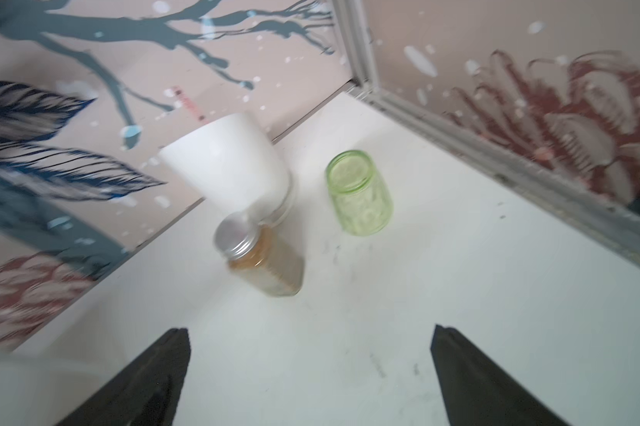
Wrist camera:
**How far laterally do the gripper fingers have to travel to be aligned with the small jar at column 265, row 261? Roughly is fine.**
44 millimetres to the left

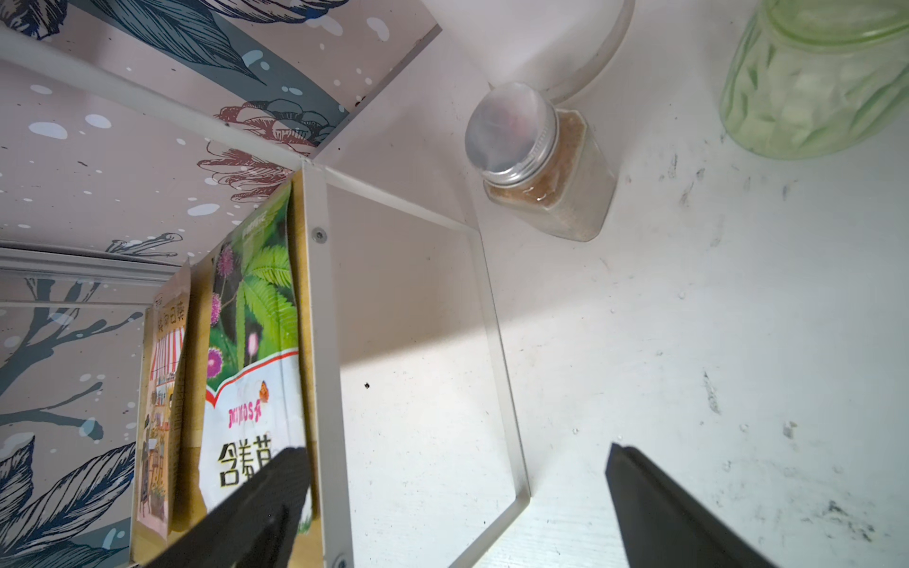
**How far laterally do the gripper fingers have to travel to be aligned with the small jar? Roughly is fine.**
34 millimetres to the right

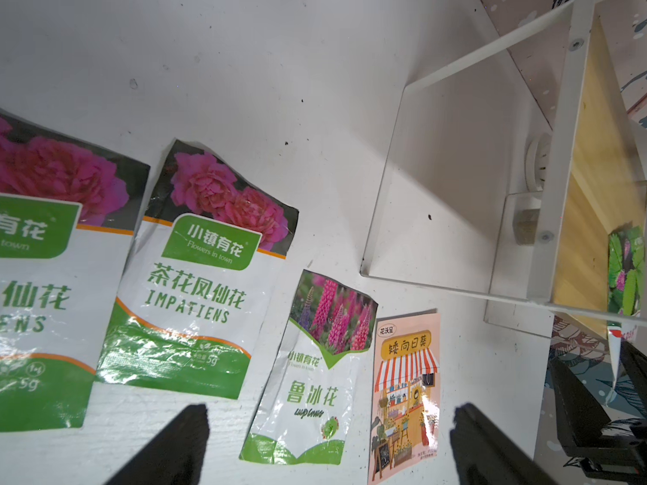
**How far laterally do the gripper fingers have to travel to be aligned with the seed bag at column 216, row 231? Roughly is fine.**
79 millimetres to the left

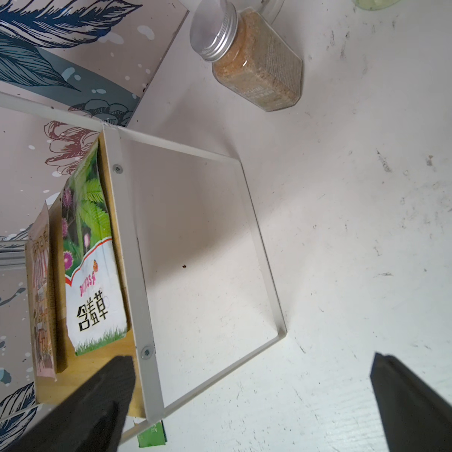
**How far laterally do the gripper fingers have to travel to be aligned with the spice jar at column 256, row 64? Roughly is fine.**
2 millimetres to the right

